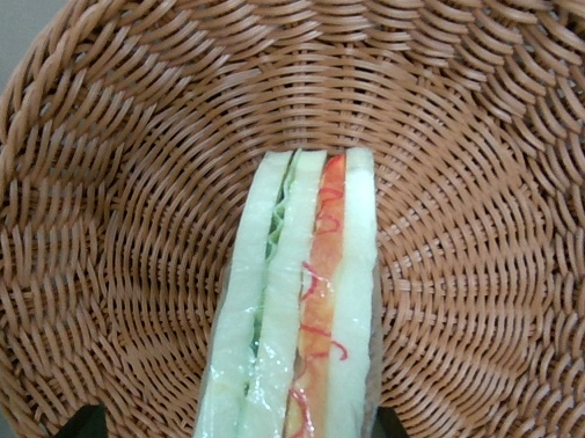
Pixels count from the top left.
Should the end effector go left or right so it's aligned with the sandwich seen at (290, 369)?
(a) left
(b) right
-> b
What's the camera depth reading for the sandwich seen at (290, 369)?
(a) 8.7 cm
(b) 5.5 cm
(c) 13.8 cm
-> c
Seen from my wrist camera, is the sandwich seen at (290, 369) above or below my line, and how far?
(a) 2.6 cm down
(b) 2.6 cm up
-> b
